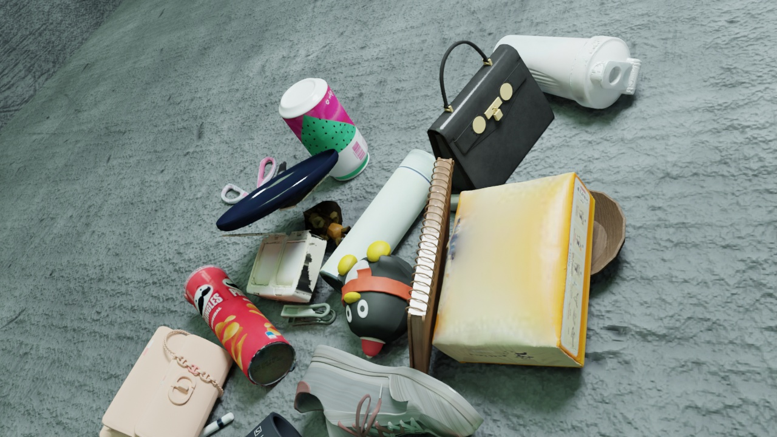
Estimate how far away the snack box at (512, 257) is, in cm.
60.3
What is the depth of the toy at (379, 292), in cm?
67.7
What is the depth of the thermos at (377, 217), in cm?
78.5
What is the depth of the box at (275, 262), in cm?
80.1
